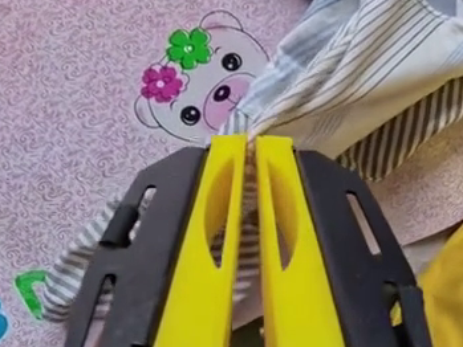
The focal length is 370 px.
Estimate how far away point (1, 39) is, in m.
0.307
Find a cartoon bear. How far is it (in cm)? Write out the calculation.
Pixel: (207, 70)
Endpoints: (159, 128), (240, 23)
Apparent span = sqrt((240 - 159)**2 + (128 - 23)**2) = 133 px
True span ~ 12.6 cm
Depth = focal length * true span / apparent span = 370 * 12.6 / 133 = 35.1 cm
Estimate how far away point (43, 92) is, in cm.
31.2
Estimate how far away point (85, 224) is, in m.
0.309
